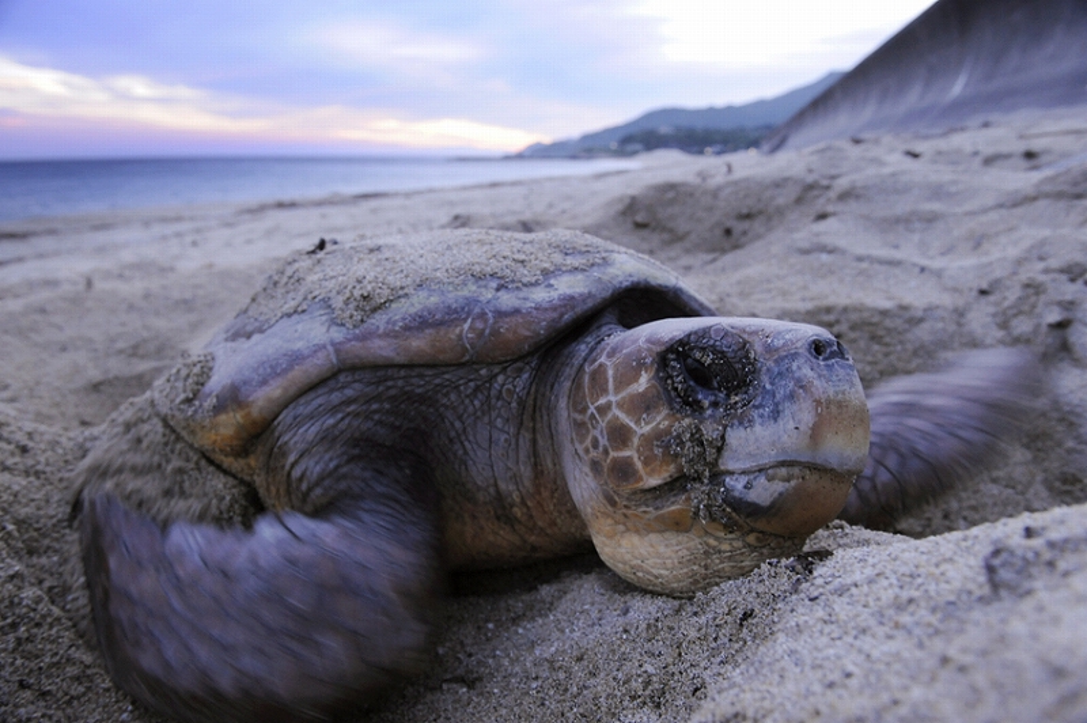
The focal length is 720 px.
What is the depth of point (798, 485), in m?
0.58
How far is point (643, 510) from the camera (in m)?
0.64
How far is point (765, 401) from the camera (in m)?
0.60
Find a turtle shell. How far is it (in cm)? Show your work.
Location: (401, 320)
Edges: (161, 385), (670, 271)
Size in the image = sqrt((670 - 161)**2 + (385 - 271)**2) = 522 px
Real size ~ 58.0 cm
Distance from the camera = focal length * real size / size in the image = 720 * 58.0 / 522 = 80.0 cm
